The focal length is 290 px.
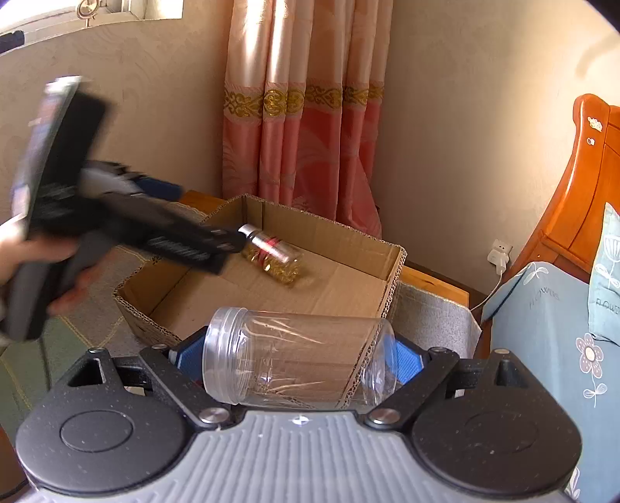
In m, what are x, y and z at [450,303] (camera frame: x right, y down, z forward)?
(0.226, 0.057, 0.392)

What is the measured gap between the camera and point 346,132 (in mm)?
684

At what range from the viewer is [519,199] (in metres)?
0.812

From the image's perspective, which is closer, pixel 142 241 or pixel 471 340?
pixel 142 241

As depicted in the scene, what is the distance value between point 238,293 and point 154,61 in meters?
0.396

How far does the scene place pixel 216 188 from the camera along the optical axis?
64.6 centimetres

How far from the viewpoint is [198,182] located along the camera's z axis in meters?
0.577

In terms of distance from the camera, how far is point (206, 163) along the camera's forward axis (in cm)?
57.6

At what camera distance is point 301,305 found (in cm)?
35.4

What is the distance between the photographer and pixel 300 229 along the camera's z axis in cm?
41.0

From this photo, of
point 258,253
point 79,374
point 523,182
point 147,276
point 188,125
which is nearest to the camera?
point 79,374

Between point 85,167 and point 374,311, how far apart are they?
1.098 feet

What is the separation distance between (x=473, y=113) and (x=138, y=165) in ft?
3.172

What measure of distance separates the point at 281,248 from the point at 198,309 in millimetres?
130

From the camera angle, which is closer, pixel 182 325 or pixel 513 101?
pixel 182 325

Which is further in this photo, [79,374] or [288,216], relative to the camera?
[288,216]

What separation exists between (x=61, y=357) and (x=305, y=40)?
2.071 ft

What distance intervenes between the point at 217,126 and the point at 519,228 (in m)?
1.079

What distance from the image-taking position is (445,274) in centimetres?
114.7

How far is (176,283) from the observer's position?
34.7cm

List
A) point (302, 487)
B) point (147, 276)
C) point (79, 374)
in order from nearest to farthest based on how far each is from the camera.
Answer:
point (302, 487), point (79, 374), point (147, 276)

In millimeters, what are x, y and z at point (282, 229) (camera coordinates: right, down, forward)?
(-28, -53, 423)

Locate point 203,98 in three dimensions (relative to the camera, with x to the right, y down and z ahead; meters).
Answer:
(-0.192, -0.327, 0.473)
